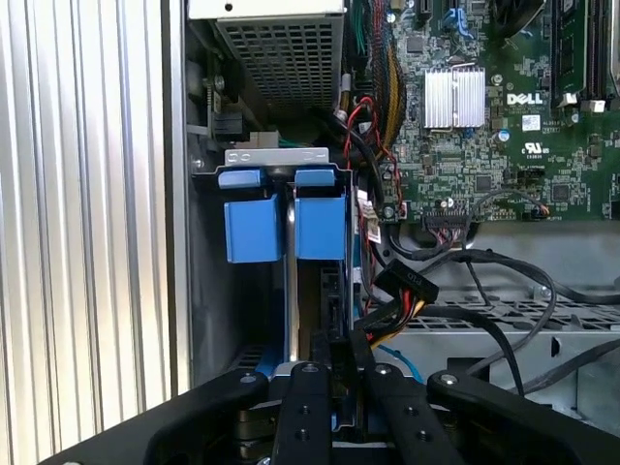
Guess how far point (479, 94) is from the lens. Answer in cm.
About 28.5 centimeters.
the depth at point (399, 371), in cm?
Around 11.6 centimeters.
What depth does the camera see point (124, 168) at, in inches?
Around 13.0 inches.
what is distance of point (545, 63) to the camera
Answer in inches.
11.3 inches, roughly.
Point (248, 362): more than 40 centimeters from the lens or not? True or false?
False
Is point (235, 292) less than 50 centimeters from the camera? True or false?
True
